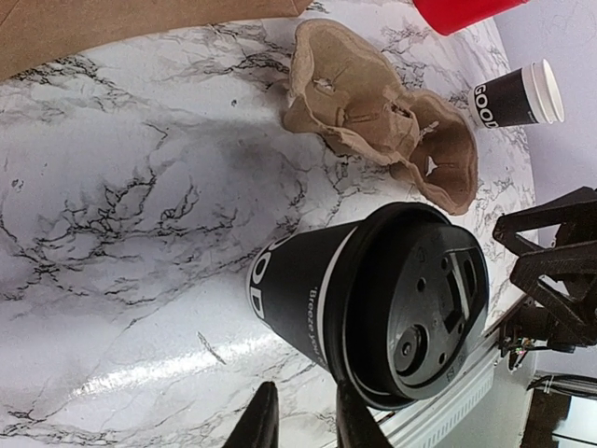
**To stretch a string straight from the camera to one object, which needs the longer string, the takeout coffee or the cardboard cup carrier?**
the cardboard cup carrier

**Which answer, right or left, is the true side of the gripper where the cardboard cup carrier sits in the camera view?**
right

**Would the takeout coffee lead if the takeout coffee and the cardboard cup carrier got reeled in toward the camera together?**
yes

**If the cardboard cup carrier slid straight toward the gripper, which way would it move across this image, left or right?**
left

